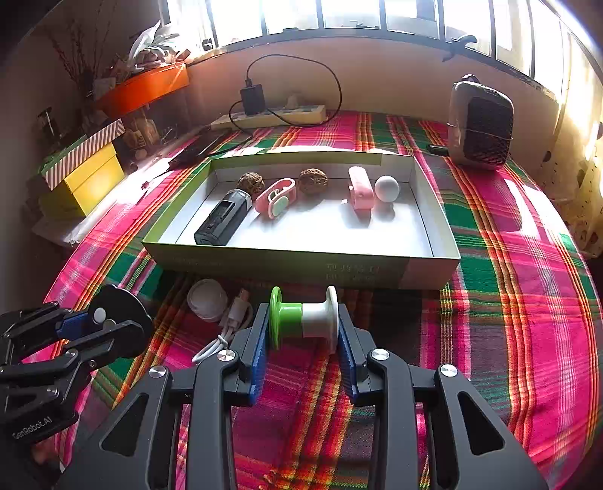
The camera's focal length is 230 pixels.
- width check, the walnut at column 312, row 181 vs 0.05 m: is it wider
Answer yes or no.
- No
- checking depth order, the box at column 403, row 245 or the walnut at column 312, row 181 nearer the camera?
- The box
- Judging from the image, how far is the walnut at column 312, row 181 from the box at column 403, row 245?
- 10.6 cm
